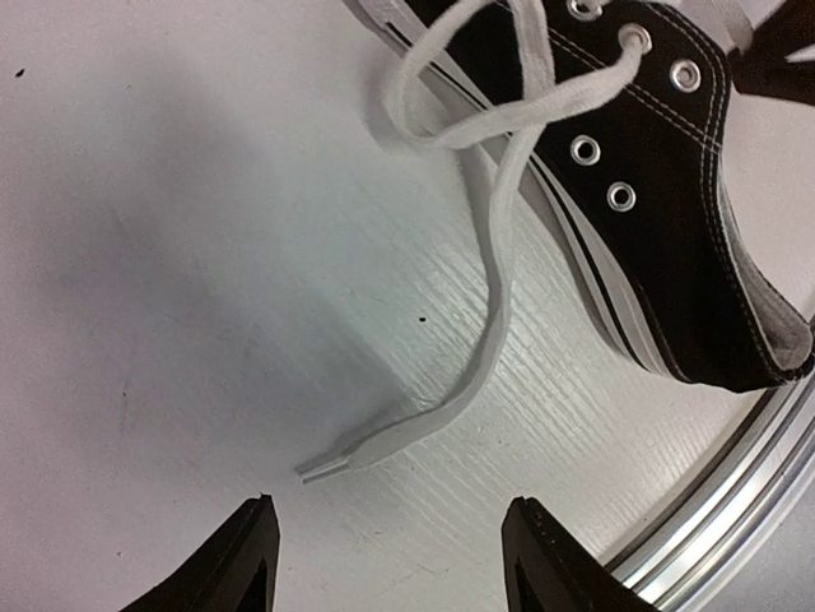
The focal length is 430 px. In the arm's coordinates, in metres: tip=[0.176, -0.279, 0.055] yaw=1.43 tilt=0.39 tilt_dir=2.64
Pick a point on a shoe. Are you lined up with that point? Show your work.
Shoe: at (606, 89)
Spot straight below the gripper: (375, 429)
Gap right in the picture ≈ 0.055 m
Gap up in the picture ≈ 0.105 m
Picture right, in the arm's axes = (cos(yaw), sin(yaw)) = (cos(1.43), sin(1.43)) = (0.140, 0.990)
Picture up, in the arm's axes = (-sin(yaw), cos(yaw)) = (-0.990, 0.140)
Move = gap right · picture right + gap up · picture up = 0.055 · (0.140, 0.990) + 0.105 · (-0.990, 0.140) = (-0.096, 0.069) m
Target = tip + move = (0.176, -0.279) + (-0.096, 0.069) = (0.080, -0.210) m
Length of the move = √((-0.096)² + 0.069²) = 0.118 m
Lined up (within 0.02 m)? 0.118 ≥ 0.02, so no
